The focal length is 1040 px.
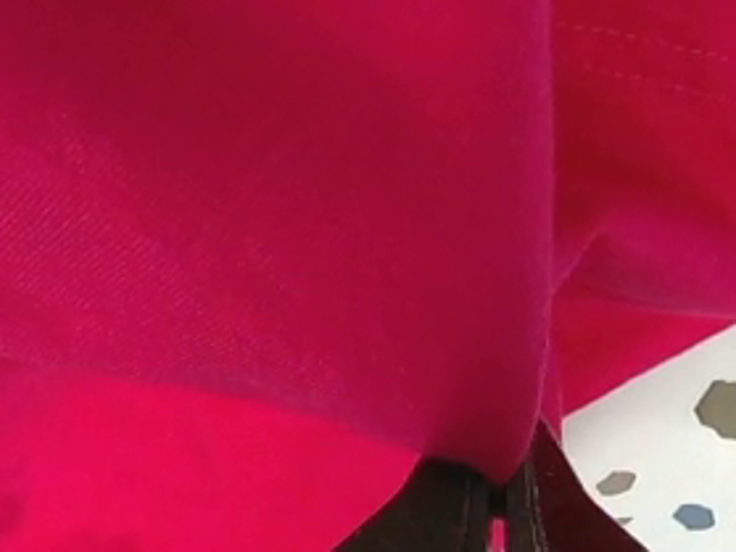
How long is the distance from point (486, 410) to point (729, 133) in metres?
0.057

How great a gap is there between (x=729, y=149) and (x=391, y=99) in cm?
5.4

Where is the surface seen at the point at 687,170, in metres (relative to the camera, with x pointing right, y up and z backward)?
(0.049, 0.016, -0.155)

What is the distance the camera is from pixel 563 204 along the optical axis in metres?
0.156

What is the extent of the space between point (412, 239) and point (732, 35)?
5.5cm

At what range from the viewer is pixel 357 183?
144 millimetres

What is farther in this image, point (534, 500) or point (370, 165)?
point (370, 165)

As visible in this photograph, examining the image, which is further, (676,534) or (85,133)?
(676,534)

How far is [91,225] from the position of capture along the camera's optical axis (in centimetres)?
14.6

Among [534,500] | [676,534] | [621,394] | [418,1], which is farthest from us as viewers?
[676,534]

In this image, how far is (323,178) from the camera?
144 mm

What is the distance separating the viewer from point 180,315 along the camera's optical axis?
0.151 metres

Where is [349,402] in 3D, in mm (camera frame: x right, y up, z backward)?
(-2, -19, -153)

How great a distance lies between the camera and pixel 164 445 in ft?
0.642

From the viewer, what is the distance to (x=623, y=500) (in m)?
0.210

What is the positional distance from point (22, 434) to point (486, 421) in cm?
10.1

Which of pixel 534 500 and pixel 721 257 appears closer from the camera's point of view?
pixel 534 500

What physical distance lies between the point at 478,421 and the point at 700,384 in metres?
0.072

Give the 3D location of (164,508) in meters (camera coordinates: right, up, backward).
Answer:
(-0.039, -0.045, -0.206)

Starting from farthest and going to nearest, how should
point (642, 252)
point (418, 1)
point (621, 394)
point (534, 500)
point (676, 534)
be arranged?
point (676, 534) > point (621, 394) > point (642, 252) > point (418, 1) > point (534, 500)

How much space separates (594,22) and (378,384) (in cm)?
6.0

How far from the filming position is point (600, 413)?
195 millimetres

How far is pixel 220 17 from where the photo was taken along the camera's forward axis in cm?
14.0
